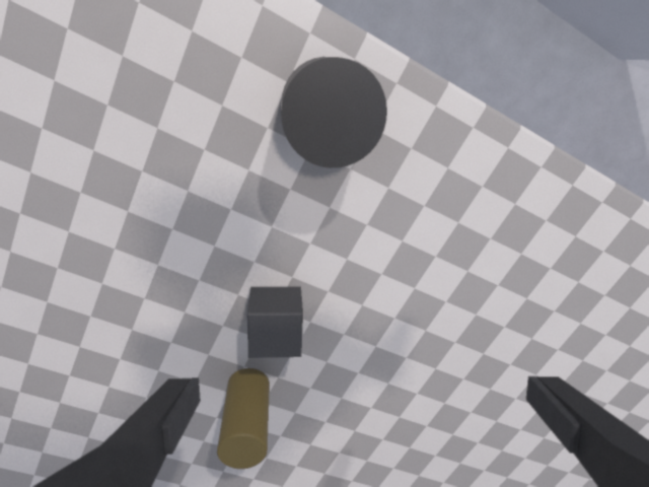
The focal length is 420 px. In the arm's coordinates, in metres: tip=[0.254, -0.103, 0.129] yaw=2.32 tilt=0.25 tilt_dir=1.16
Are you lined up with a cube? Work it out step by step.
Cube: at (275, 322)
Where the gripper would land: (325, 236)
Gap right in the picture ≈ -0.029 m
Gap up in the picture ≈ -0.034 m
Picture right, in the arm's axes = (cos(yaw), sin(yaw)) = (cos(2.32), sin(2.32)) = (-0.681, 0.732)
Picture up, in the arm's axes = (-sin(yaw), cos(yaw)) = (-0.732, -0.681)
Move = gap right · picture right + gap up · picture up = -0.029 · (-0.681, 0.732) + (-0.034) · (-0.732, -0.681) = (0.045, 0.002) m
New position = tip + move = (0.254, -0.103) + (0.045, 0.002) = (0.299, -0.101) m
Distance to move = √(0.045² + 0.002²) = 0.045 m
Lined up (within 0.02 m)? 0.045 ≥ 0.02, so no
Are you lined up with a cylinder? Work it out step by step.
Cylinder: at (333, 112)
Where the gripper would land: (325, 236)
Gap right in the picture ≈ 0.000 m
Gap up in the picture ≈ 0.070 m
Picture right, in the arm's axes = (cos(yaw), sin(yaw)) = (cos(2.32), sin(2.32)) = (-0.681, 0.732)
Picture up, in the arm's axes = (-sin(yaw), cos(yaw)) = (-0.732, -0.681)
Move = gap right · picture right + gap up · picture up = 0.000 · (-0.681, 0.732) + 0.070 · (-0.732, -0.681) = (-0.051, -0.048) m
New position = tip + move = (0.254, -0.103) + (-0.051, -0.048) = (0.203, -0.151) m
Distance to move = √((-0.051)² + (-0.048)²) = 0.070 m
Lined up (within 0.02 m)? 0.070 ≥ 0.02, so no
